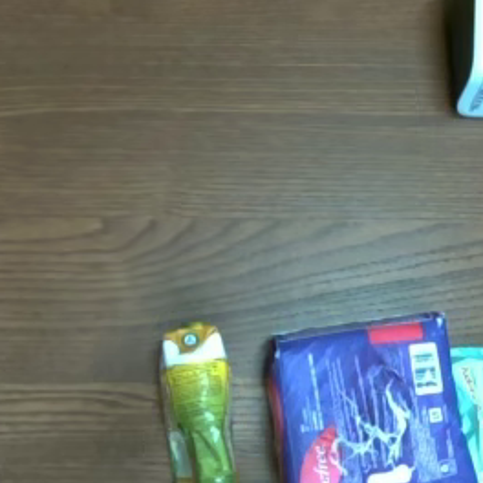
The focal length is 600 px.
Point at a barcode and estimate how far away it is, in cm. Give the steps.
Location: (421, 352)
Edges: (421, 342), (429, 391)
Span in pixels = √((429 − 421)² + (391 − 342)²) = 50 px
Real span ≈ 3.2 cm
Depth = focal length × real span ÷ span in pixels = 600 × 3.2 ÷ 50 = 38.4 cm
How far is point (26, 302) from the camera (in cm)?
43.3
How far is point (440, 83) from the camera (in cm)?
50.2
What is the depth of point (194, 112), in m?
0.47
